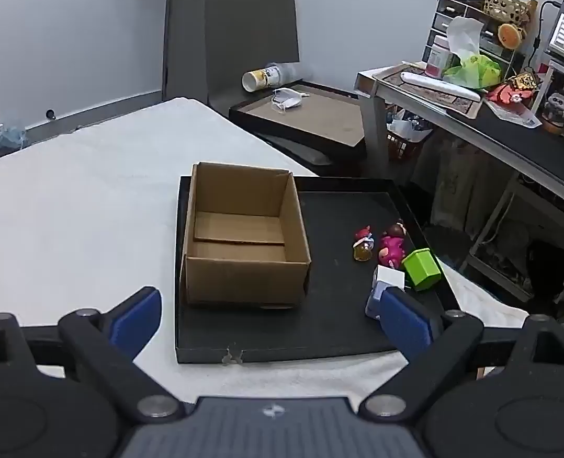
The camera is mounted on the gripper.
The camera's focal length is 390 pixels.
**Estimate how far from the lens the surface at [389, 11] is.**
Around 100.5 cm.

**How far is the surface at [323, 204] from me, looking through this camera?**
Roughly 71.9 cm.

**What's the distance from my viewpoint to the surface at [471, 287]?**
The surface at [471, 287] sits about 60.4 cm away.

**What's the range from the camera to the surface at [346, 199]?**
The camera is 74.0 cm from the surface at [346, 199].

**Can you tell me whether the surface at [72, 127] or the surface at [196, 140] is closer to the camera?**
Pretty sure it's the surface at [196, 140].

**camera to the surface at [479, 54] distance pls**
It's about 72.8 cm away.

